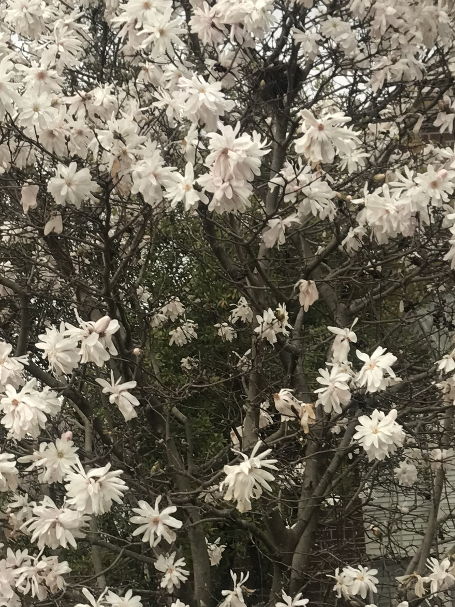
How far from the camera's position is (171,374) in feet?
22.9

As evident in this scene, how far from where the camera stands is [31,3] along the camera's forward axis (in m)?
4.08

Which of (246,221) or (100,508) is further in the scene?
(246,221)

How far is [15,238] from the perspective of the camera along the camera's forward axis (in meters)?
4.25

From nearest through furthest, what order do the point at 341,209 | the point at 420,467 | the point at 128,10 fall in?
1. the point at 128,10
2. the point at 341,209
3. the point at 420,467

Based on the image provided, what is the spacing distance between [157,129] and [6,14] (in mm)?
856

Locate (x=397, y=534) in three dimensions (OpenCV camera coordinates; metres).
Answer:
(1.52, 2.07, 8.18)

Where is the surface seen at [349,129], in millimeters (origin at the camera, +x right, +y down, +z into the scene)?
(407, -578, 3155)

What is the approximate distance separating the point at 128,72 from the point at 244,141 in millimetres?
2182

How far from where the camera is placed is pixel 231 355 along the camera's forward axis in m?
5.58

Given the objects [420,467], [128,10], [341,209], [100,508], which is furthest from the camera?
[420,467]

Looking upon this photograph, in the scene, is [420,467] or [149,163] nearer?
[149,163]

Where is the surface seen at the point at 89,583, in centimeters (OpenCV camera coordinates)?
(-78, 158, 521)

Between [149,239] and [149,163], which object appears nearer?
[149,163]

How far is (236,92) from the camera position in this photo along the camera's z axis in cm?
418

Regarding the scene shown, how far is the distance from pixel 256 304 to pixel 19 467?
161 cm

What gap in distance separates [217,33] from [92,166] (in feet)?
2.29

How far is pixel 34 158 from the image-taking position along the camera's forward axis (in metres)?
3.45

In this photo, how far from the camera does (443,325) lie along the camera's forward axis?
173 inches

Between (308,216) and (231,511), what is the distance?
123 centimetres

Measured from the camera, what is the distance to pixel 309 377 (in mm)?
5699

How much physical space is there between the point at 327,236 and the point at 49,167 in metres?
1.48

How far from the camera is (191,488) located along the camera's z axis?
384cm
